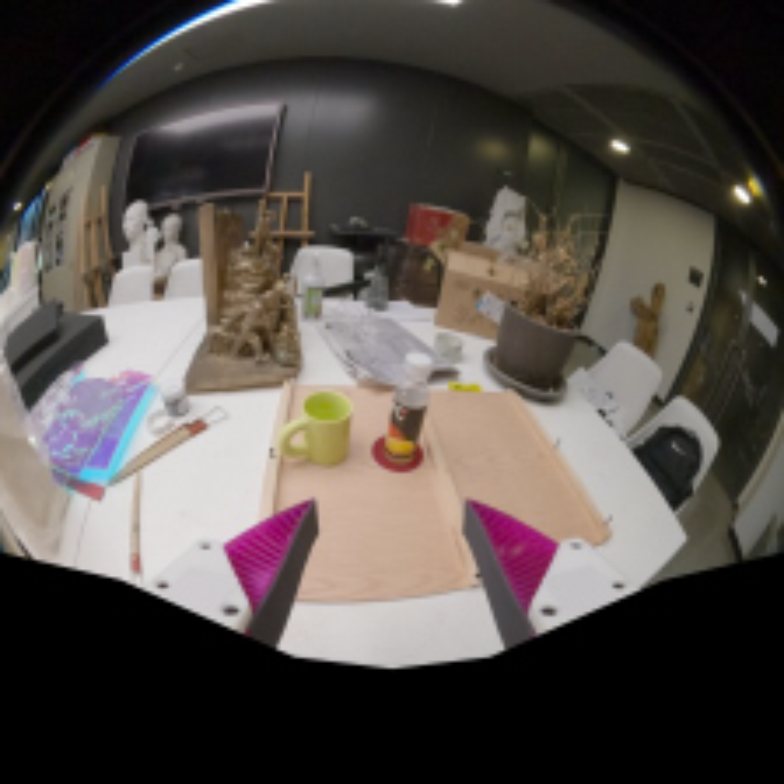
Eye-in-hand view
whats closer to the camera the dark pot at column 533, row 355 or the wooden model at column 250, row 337 the wooden model
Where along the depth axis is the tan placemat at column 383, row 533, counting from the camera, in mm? 392 mm
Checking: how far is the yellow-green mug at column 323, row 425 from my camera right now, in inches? 16.7 in
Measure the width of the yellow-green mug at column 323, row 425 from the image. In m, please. 0.088 m
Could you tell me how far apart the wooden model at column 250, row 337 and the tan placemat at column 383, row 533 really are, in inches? 19.1 in
